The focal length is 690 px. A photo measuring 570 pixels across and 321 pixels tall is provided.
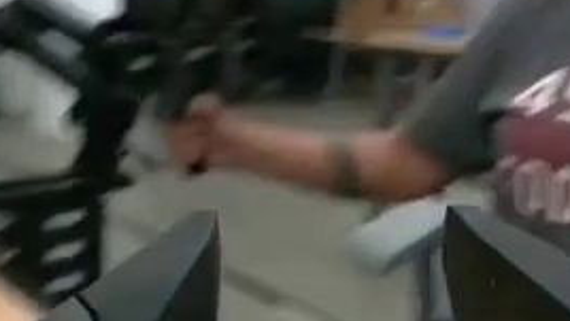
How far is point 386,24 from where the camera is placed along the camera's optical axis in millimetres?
4936

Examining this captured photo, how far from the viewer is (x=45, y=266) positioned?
0.864 meters

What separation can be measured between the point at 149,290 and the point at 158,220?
3401mm

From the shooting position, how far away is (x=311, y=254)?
312.5cm

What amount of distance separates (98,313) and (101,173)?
87.4 cm

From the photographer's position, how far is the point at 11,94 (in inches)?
168.60

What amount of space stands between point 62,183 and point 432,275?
622 mm

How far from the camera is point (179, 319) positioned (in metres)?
0.079

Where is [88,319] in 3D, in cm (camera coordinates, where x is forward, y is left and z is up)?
(6.9, 2.0, -1.6)

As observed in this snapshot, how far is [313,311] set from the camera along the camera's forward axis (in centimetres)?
257.6

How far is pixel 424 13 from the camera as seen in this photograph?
4.849 meters

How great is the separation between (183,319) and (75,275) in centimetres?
86.4

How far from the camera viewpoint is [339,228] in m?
3.474

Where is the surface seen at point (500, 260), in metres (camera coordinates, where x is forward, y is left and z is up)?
(0.086, -0.026, -0.012)

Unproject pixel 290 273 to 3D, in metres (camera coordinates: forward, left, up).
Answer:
(2.891, -0.019, -0.463)

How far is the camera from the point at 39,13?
81.3 cm

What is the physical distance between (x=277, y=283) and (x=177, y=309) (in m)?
2.750

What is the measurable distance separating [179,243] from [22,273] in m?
0.823
